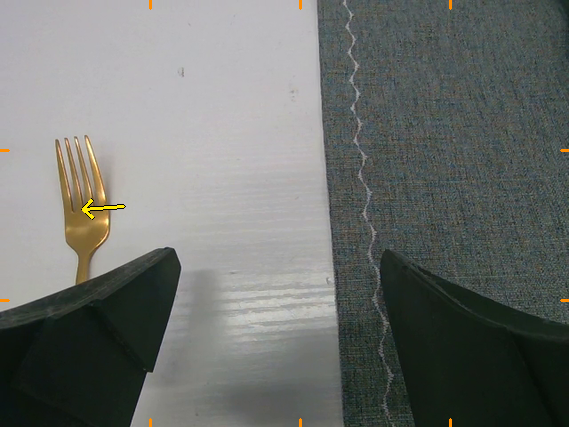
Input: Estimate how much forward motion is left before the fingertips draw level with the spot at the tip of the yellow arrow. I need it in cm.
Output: 4.4 centimetres
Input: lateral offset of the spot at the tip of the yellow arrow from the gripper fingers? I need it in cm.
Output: left by 11.3 centimetres
